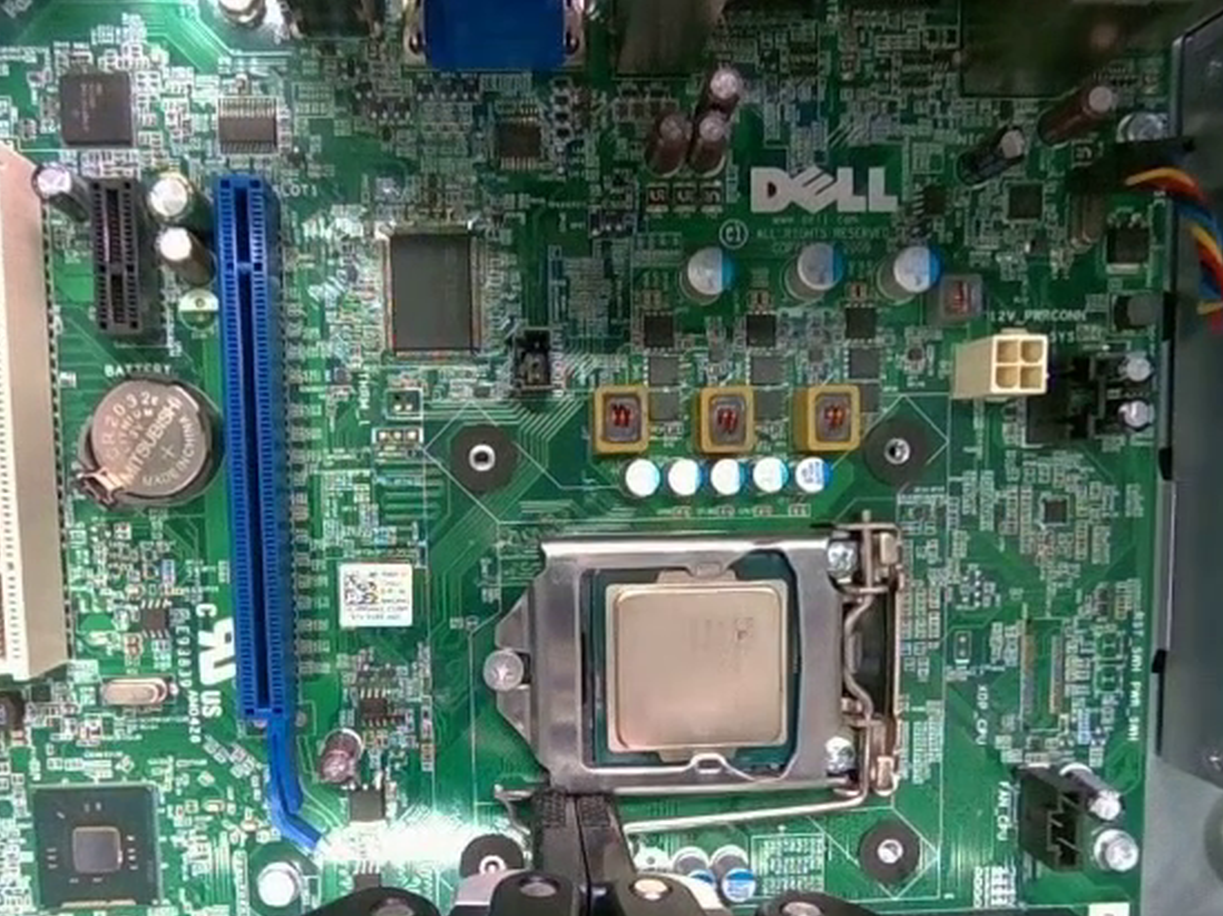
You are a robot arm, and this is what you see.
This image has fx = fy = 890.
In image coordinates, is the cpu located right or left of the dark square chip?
right
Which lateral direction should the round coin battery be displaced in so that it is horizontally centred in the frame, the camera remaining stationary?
right
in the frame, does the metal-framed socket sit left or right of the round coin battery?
right
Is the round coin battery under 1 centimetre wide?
no
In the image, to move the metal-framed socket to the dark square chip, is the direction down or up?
up
